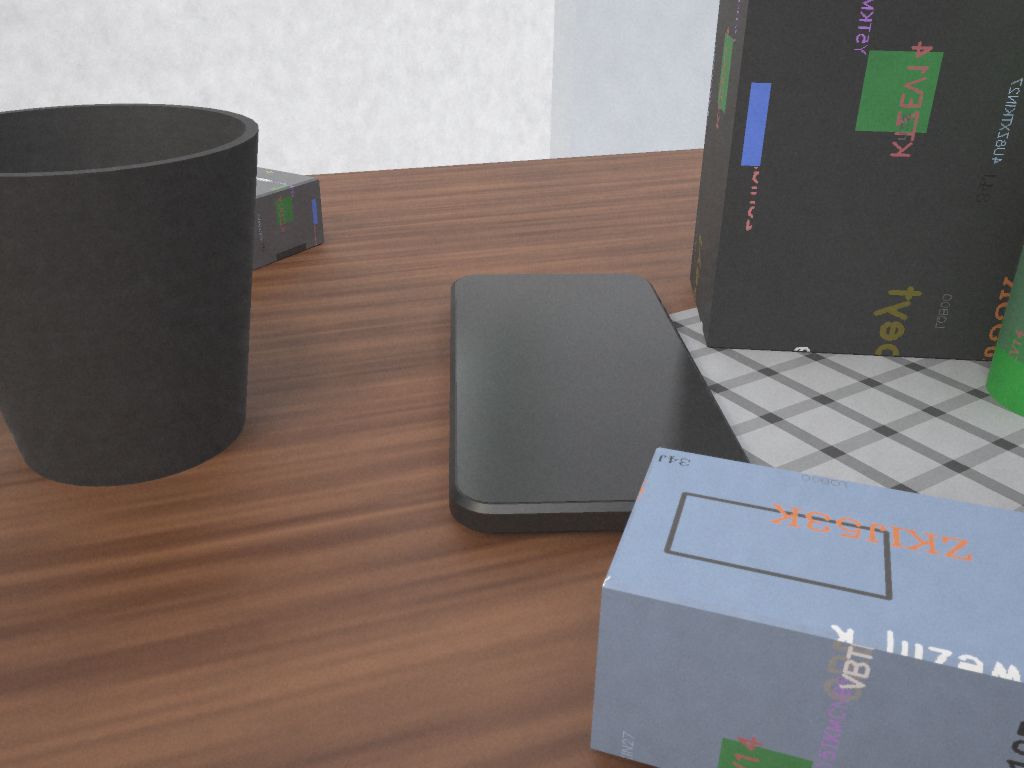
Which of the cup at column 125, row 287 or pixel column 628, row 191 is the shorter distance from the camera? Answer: the cup at column 125, row 287
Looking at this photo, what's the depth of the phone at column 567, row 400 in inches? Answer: about 9.8 inches
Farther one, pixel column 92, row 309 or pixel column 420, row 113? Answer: pixel column 420, row 113
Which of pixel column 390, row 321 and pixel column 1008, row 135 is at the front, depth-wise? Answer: pixel column 1008, row 135
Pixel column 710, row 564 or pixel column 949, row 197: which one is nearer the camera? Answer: pixel column 710, row 564
